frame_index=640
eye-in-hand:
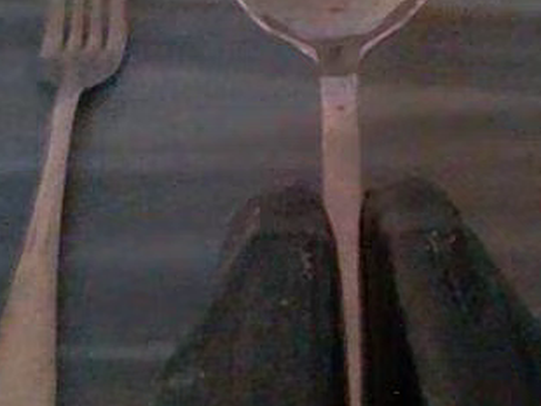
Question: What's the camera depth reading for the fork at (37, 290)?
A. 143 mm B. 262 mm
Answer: A.

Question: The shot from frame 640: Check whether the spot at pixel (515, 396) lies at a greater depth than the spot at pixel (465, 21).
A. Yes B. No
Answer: B.

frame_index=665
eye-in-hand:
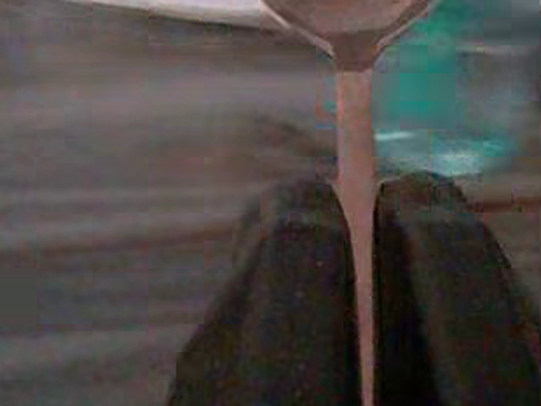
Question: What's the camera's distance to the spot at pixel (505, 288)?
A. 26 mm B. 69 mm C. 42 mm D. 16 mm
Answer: B.

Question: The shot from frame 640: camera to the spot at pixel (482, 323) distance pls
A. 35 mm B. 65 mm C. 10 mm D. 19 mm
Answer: B.

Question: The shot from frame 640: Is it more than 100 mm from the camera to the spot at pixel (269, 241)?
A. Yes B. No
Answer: B.

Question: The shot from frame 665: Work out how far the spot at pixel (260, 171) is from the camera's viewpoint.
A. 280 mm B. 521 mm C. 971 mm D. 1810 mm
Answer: A.

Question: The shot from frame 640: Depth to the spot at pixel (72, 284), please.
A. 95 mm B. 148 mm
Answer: B.

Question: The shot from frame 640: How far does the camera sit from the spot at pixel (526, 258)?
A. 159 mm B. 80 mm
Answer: A.

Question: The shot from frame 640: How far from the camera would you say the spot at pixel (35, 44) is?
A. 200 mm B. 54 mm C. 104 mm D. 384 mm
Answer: A.

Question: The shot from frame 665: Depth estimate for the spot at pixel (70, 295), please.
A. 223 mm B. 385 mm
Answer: A.

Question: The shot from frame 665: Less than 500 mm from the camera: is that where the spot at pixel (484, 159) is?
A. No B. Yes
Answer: B.

